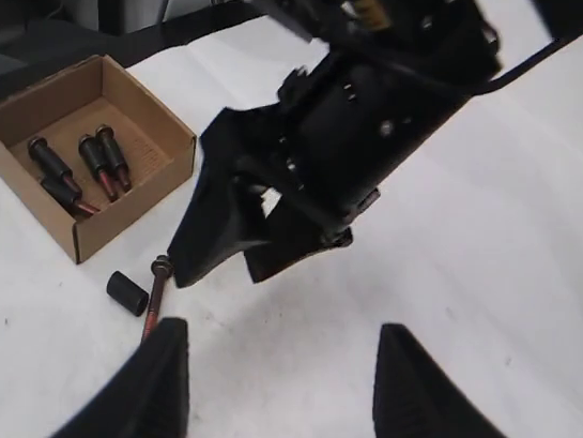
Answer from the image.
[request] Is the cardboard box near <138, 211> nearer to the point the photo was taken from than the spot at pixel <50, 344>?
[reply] nope
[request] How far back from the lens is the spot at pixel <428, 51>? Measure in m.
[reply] approx. 0.197 m
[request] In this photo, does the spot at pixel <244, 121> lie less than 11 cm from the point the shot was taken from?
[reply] nope
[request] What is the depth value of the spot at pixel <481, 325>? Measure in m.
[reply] approx. 0.436 m
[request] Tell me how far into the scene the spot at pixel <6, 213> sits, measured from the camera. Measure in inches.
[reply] approx. 16.7 in
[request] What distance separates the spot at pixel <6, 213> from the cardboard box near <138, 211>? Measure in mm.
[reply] approx. 105 mm
